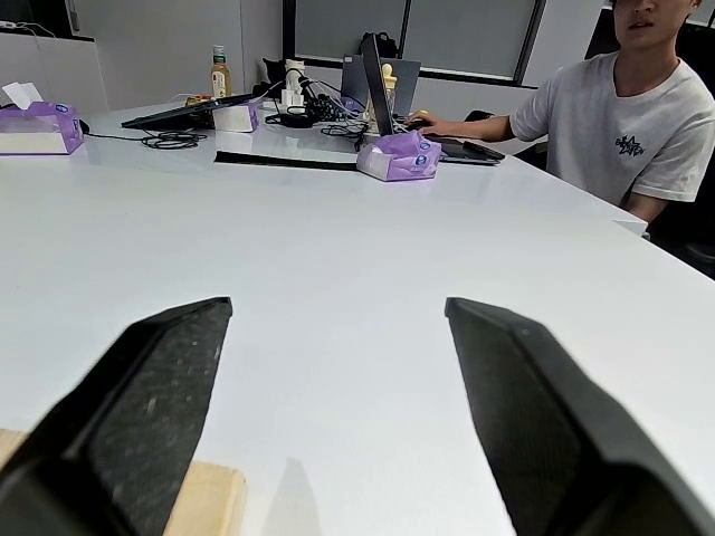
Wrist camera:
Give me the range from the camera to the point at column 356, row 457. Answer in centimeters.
15.2 centimeters.
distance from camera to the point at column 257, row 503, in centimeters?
13.2 centimeters.
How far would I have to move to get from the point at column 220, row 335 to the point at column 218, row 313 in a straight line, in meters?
0.007 meters.
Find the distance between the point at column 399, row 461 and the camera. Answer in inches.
6.0 inches.
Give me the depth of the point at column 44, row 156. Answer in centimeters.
50.0 centimeters.
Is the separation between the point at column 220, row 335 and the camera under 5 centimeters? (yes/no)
No.
